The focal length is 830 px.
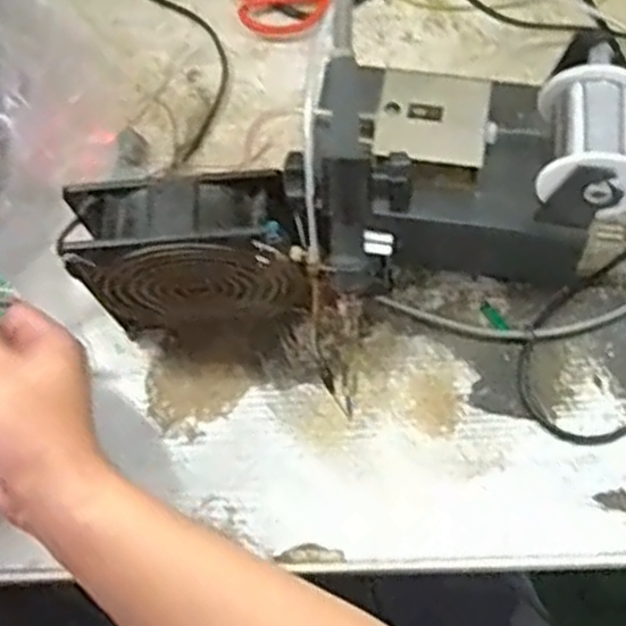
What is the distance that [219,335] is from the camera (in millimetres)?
545

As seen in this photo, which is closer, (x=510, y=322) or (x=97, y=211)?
(x=97, y=211)

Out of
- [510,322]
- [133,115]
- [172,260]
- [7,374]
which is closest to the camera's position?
[7,374]

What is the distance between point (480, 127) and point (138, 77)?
281mm

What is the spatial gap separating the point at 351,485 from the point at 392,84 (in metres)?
0.244

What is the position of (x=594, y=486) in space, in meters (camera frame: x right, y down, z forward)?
(0.169, 0.105, 0.487)

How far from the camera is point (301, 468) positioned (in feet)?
1.687

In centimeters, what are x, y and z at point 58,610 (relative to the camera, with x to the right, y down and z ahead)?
(-21.6, 25.7, 77.8)

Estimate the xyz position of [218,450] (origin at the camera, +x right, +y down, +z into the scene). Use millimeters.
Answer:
(-55, 83, 523)

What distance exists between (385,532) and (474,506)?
54 millimetres

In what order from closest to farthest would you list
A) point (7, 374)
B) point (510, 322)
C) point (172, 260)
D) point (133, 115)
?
point (7, 374) < point (172, 260) < point (510, 322) < point (133, 115)

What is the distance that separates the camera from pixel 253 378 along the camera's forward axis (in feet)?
1.773

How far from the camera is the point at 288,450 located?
51.9 cm

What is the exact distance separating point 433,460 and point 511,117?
0.221 meters

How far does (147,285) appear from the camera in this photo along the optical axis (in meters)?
0.490

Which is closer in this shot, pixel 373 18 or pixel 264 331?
pixel 264 331

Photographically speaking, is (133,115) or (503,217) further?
(133,115)

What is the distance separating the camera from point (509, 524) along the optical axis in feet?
1.584

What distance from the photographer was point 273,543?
1.633ft

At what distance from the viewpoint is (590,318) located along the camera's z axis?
526 mm

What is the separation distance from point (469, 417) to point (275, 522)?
0.131 m

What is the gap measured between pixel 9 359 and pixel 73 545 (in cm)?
9.4

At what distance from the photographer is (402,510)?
0.495 m
